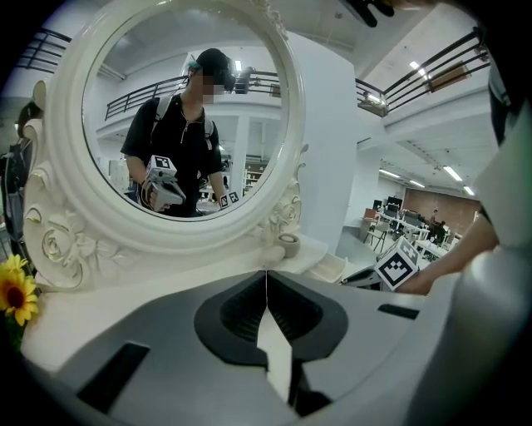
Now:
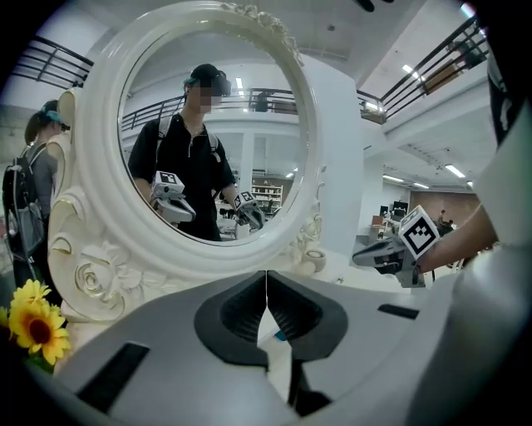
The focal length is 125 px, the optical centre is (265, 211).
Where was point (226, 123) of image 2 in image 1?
[221, 105]
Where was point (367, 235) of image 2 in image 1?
[359, 227]
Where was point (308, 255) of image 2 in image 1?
[280, 239]
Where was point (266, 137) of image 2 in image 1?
[262, 122]
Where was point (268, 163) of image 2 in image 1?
[264, 149]
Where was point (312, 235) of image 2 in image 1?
[287, 218]
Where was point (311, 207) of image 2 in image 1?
[287, 187]
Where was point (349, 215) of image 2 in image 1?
[337, 204]
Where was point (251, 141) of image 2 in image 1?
[246, 124]
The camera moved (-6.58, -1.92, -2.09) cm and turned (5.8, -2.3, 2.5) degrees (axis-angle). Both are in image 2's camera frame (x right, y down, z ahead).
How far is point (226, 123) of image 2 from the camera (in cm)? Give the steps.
Match in image 1: (221, 105)
Lens distortion: too large to triangulate
Estimated depth ≈ 228.6 cm
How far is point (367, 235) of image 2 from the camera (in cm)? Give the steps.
Match in image 1: (359, 227)
Lens distortion: too large to triangulate
Estimated depth ≈ 325.7 cm
